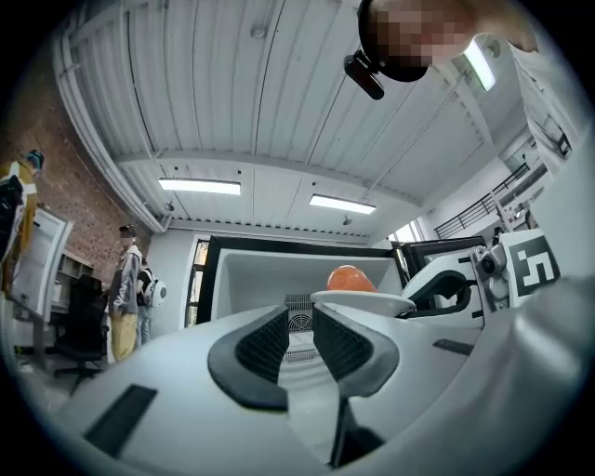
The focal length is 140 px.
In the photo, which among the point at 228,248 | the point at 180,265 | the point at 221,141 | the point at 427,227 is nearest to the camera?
the point at 228,248

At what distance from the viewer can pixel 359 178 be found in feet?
6.837

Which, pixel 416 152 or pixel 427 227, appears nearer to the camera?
pixel 416 152

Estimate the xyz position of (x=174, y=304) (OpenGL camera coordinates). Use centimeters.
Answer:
(-264.5, -142.5, -223.0)

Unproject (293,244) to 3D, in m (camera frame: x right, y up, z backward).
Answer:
(-0.010, -0.013, -0.245)

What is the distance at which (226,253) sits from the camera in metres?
0.203

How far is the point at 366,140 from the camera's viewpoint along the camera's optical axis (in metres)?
1.502

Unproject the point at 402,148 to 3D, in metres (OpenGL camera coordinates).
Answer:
(1.458, 1.268, -1.536)

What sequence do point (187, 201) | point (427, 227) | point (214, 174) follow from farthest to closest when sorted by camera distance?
point (427, 227)
point (187, 201)
point (214, 174)

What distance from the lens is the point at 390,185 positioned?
87.12 inches

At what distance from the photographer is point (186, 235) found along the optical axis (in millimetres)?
2801

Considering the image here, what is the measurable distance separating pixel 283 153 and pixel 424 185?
106.47 inches

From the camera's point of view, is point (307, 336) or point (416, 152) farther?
point (416, 152)

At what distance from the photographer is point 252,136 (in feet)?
4.629

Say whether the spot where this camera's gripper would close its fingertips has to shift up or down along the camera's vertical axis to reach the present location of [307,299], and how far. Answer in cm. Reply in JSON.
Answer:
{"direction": "down", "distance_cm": 13.5}

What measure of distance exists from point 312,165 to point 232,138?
43.47 inches

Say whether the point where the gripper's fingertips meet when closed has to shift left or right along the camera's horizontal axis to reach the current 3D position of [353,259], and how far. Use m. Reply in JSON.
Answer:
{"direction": "right", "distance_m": 0.102}

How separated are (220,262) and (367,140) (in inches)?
82.00

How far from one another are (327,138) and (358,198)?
136.8 centimetres

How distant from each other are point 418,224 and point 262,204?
792.3 centimetres

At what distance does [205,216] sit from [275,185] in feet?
5.883

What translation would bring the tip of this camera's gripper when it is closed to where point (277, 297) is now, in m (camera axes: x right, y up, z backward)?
(-0.069, -0.116, -0.263)

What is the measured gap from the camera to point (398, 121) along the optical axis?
3.932ft

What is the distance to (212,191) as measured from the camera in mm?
1661

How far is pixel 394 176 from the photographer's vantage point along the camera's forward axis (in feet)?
6.598

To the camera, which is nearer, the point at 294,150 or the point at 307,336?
the point at 307,336

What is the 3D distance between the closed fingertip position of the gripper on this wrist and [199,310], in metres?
0.160
